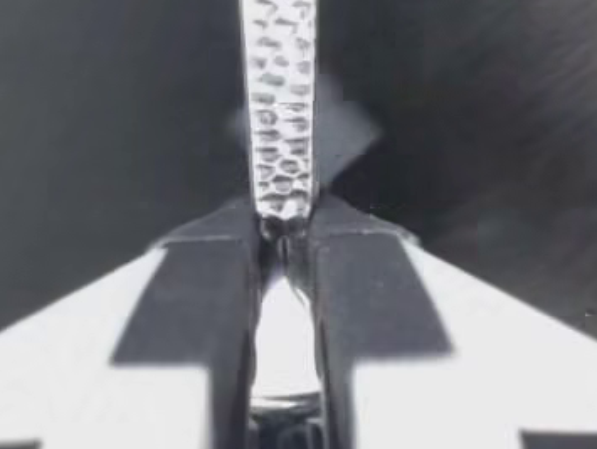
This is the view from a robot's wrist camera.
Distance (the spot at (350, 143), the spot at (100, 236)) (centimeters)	4.9
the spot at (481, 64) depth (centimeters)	17.9
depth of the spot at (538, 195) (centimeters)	18.5
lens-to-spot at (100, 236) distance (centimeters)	19.6
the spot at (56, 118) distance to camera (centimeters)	19.1
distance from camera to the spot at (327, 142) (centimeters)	18.7
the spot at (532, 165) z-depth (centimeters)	18.3
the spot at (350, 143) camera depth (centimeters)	18.7
